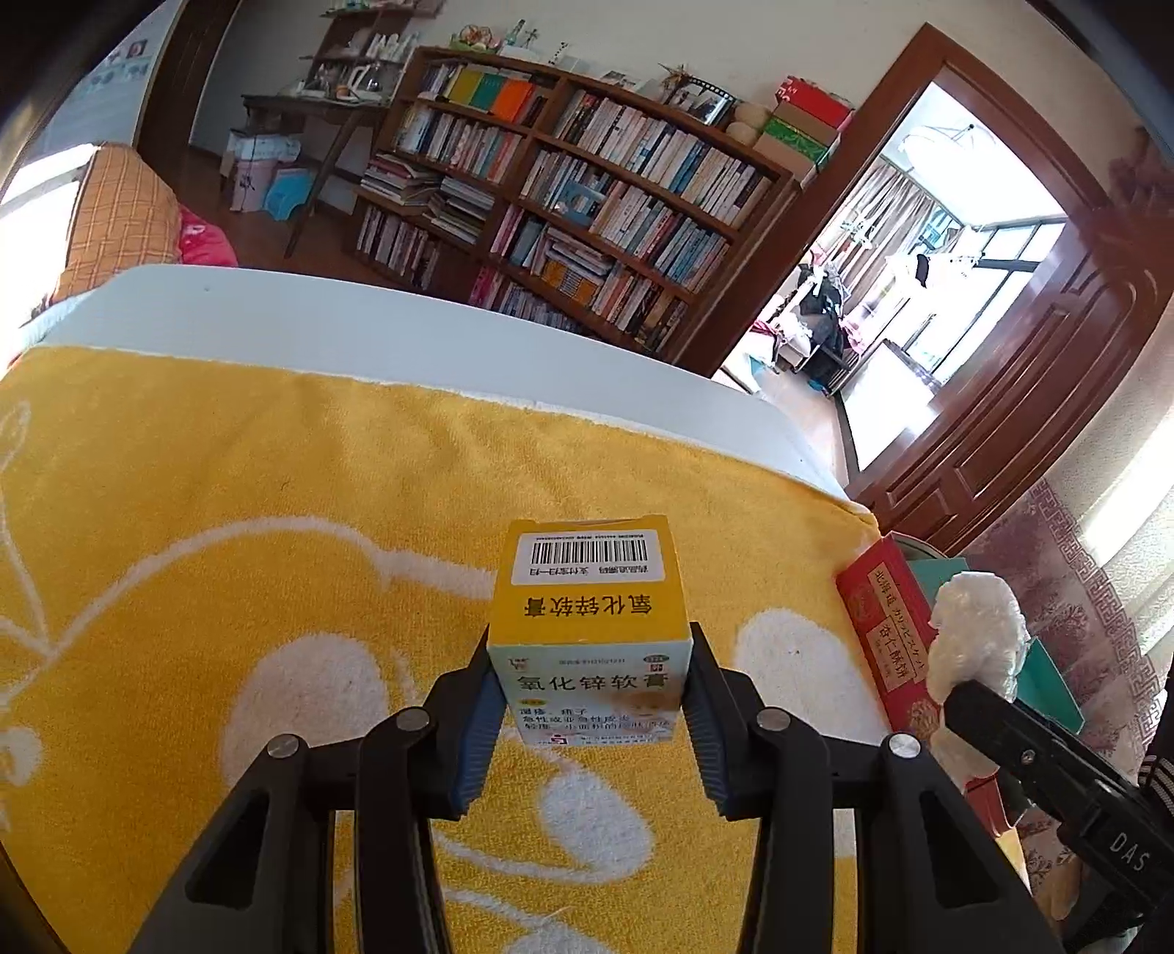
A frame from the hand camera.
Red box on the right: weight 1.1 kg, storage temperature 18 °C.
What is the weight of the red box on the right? 1.1 kg
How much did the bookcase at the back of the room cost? I can't tell its price from the photo.
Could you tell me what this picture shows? A black gripper works over a yellow and white patterned cloth on a table, in a room with a full bookcase and an open door leading to a bright space.
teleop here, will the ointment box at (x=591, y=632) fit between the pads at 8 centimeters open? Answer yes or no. Yes
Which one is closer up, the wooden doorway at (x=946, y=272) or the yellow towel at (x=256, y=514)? yellow towel
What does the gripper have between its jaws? A small yellow and white ointment box
